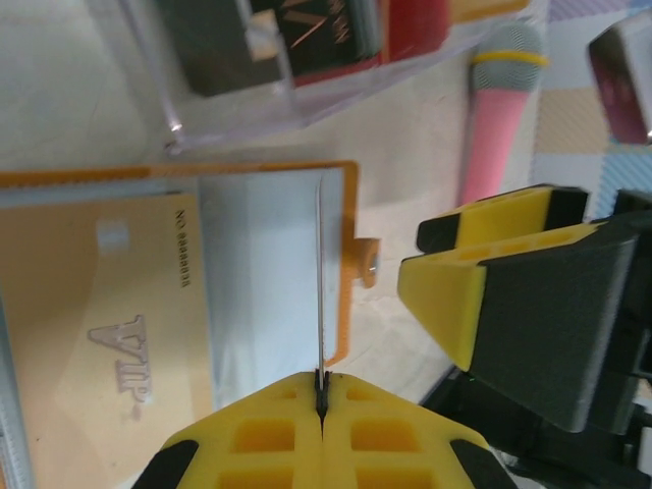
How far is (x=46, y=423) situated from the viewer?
10.9cm

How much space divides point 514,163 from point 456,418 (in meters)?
0.290

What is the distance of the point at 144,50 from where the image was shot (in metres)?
0.118

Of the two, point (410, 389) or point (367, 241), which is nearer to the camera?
point (367, 241)

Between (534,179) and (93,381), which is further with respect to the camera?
(534,179)

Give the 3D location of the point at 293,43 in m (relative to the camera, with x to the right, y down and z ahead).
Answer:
(-0.007, -0.055, 0.109)

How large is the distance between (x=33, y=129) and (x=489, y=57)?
0.977 ft

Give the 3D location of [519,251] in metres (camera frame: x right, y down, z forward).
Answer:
(0.061, 0.002, 0.122)

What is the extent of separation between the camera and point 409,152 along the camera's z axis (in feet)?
0.844

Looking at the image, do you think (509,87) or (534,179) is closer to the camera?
(509,87)

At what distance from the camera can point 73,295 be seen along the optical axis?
109 millimetres

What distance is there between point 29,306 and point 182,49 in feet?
0.278

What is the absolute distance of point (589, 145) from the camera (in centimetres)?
55.2

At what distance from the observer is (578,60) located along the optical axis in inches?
21.06

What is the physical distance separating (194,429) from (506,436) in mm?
358

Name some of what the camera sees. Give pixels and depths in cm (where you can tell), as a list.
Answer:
- gold card marked VIP (102, 306): 11.5 cm
- black card (318, 285)

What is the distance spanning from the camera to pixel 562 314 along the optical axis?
0.360 feet

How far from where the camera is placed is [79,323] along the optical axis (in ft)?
0.367
